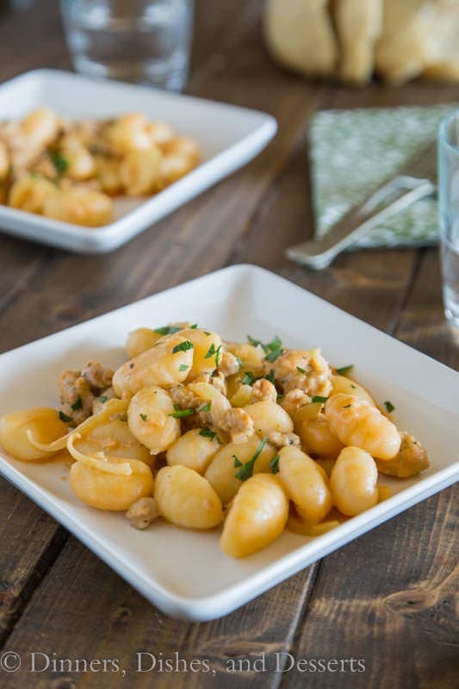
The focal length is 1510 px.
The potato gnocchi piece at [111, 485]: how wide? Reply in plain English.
The potato gnocchi piece at [111, 485] measures 0.019 m across.

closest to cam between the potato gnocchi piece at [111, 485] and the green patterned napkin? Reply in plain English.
Of the green patterned napkin and the potato gnocchi piece at [111, 485], the one nearer the lens is the potato gnocchi piece.

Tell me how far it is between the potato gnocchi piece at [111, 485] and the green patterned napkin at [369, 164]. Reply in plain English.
The straight-line distance between the potato gnocchi piece at [111, 485] and the green patterned napkin at [369, 164] is 0.378 m.

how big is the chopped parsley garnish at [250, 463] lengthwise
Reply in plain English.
In real life, the chopped parsley garnish at [250, 463] is about 0.017 m long.

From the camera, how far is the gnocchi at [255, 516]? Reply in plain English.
The gnocchi at [255, 516] appears at a camera distance of 0.500 m.

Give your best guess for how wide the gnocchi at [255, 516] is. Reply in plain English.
From the image, the width of the gnocchi at [255, 516] is estimated at 0.019 m.

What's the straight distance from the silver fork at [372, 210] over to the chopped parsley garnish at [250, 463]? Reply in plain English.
The straight-line distance between the silver fork at [372, 210] and the chopped parsley garnish at [250, 463] is 0.274 m.

